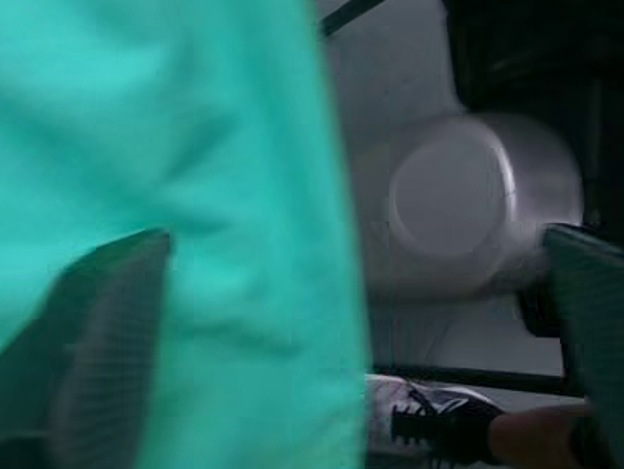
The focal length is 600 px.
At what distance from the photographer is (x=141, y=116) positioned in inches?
4.03

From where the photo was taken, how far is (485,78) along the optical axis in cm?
28.3

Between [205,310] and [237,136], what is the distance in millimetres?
33

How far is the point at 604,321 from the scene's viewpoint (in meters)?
0.090

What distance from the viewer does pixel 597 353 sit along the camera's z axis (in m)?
0.093

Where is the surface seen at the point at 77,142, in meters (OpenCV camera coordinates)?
(-0.039, -0.015, 0.097)

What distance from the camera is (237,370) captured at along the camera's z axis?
0.382 feet

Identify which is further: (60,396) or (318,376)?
(318,376)

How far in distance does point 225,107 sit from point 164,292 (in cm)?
3.8

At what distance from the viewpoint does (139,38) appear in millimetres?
102

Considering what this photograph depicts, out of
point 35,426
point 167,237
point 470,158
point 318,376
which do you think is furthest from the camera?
point 470,158

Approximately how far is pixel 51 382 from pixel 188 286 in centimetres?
4.8

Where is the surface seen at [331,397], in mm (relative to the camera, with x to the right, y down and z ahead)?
(4, 34, 127)

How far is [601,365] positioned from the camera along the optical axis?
0.299 ft

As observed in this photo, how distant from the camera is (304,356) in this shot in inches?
4.85

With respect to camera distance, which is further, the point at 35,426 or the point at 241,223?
the point at 241,223

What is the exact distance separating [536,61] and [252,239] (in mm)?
203

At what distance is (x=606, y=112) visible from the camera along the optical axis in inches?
10.32

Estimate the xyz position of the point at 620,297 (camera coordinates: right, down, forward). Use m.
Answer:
(0.043, 0.009, 0.086)

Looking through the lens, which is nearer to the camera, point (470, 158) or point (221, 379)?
point (221, 379)

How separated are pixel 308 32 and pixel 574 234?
0.059m

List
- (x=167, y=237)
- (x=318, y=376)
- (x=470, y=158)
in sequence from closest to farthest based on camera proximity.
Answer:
(x=167, y=237) → (x=318, y=376) → (x=470, y=158)

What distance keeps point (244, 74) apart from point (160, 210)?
29mm
